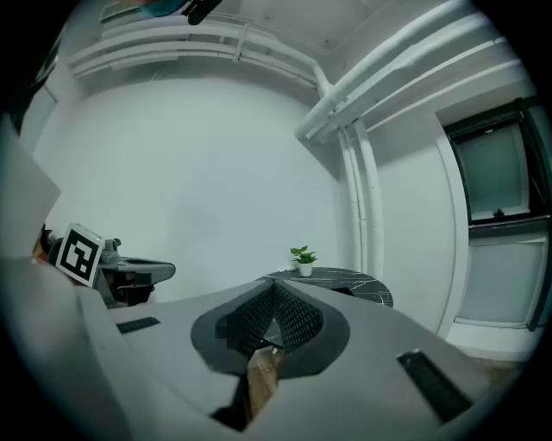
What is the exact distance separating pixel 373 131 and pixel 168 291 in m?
2.10

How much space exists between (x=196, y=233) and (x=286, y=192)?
76.3cm

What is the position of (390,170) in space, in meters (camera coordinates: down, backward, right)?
(-0.392, -0.835, 0.937)

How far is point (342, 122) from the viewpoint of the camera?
929 mm

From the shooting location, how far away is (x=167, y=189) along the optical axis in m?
0.72

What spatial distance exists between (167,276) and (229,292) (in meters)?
0.20

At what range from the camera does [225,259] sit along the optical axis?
843mm

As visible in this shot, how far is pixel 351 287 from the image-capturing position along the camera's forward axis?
0.60 meters

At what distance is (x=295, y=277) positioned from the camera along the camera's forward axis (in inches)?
33.51

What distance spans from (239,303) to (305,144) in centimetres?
147.1

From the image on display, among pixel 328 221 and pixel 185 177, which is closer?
pixel 185 177

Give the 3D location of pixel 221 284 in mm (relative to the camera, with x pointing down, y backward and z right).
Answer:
(461, -812, -382)

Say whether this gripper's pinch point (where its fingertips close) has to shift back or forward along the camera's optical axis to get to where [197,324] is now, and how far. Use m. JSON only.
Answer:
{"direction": "back", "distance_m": 0.060}

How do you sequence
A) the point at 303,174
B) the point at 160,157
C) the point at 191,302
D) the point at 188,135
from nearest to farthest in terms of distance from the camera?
the point at 191,302 → the point at 160,157 → the point at 188,135 → the point at 303,174

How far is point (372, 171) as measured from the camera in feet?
2.75

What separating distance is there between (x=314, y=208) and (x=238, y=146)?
33.52 inches

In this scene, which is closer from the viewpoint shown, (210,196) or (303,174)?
(210,196)

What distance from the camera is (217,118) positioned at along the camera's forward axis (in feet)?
2.90

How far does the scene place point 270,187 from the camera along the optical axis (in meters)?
1.03

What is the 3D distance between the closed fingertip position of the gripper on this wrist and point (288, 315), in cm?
3.4

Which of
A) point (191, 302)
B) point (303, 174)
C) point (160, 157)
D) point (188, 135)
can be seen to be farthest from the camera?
point (303, 174)

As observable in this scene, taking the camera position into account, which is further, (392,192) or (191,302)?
(392,192)

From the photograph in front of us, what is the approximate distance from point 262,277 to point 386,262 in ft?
3.34

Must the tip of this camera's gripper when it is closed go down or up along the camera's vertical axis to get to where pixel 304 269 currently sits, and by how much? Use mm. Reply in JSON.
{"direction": "down", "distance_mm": 298}

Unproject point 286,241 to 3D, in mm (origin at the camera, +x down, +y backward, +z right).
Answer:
(190, -1057, 87)

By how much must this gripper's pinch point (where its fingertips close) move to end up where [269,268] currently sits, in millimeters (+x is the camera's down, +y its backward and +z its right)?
(334, -868, -44)

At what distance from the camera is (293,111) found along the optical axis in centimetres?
121.2
